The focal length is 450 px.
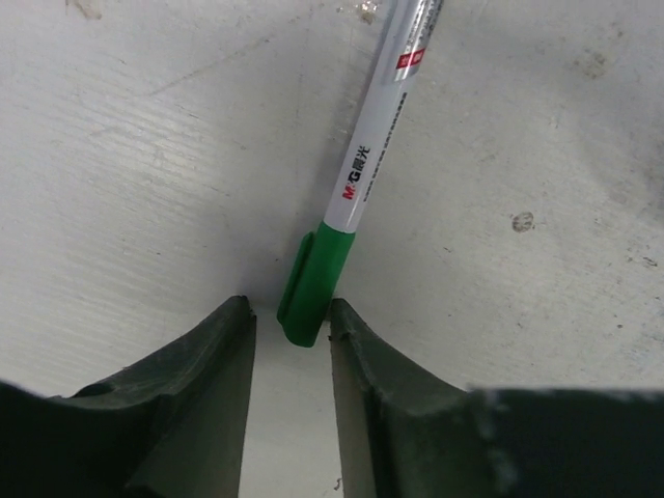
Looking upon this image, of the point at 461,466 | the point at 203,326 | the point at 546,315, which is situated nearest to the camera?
the point at 461,466

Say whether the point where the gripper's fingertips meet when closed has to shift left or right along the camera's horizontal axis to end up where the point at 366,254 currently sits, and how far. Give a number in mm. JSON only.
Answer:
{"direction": "right", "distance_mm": 25}

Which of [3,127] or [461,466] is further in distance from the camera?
[3,127]

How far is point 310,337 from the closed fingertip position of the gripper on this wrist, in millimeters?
13

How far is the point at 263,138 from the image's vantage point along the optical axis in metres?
0.127

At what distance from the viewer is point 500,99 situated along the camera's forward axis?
12.7 cm

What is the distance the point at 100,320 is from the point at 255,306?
5.4 centimetres

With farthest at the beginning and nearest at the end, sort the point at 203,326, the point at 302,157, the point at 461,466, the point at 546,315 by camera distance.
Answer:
the point at 546,315 > the point at 302,157 > the point at 203,326 > the point at 461,466

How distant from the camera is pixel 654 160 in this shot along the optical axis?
13.7 centimetres

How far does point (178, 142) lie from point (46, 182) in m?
0.043

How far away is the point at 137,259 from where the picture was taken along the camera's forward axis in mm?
141

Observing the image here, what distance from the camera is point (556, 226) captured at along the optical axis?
145 millimetres

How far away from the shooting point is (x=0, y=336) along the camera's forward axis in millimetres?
150

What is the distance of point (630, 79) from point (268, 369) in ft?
0.468

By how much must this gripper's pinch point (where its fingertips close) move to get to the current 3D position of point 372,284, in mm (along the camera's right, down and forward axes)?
(28, -7, 1)

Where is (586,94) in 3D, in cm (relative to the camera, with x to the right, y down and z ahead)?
(7.0, -4.3, 12.8)

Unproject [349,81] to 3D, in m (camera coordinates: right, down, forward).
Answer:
(0.004, -0.045, 0.122)

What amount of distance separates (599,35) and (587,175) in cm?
3.8

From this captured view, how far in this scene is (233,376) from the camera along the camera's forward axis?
99mm

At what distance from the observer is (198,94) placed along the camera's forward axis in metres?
0.121

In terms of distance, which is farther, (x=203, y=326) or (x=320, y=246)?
(x=320, y=246)

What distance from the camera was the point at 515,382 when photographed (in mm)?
171

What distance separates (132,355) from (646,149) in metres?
0.178

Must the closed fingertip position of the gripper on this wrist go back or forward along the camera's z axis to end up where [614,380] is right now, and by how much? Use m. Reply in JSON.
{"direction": "forward", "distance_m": 0.025}

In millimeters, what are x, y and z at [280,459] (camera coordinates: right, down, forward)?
(-21, 87, 182)

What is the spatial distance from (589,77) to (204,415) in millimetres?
129

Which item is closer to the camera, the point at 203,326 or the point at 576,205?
the point at 203,326
